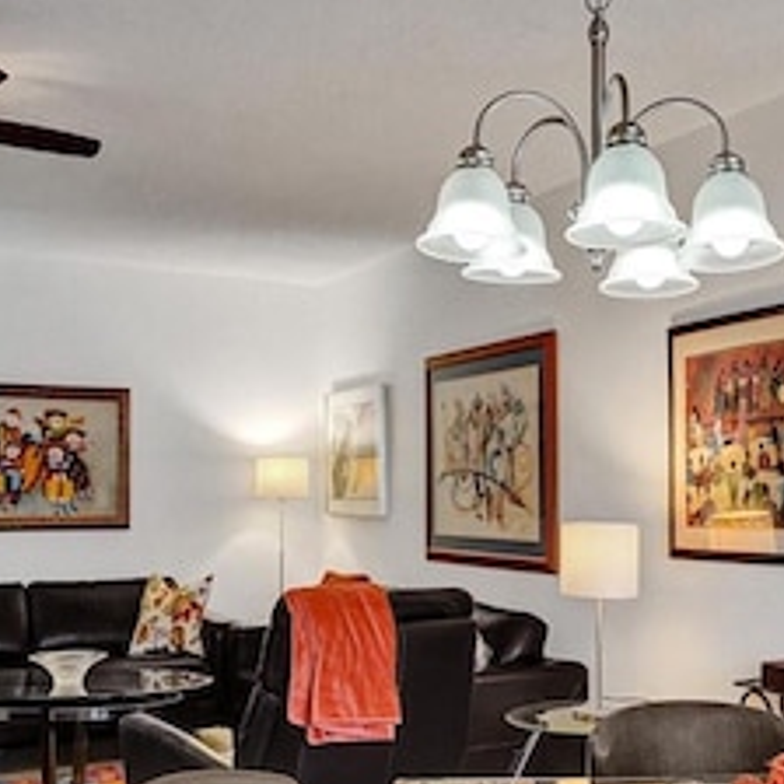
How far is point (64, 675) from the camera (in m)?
4.590
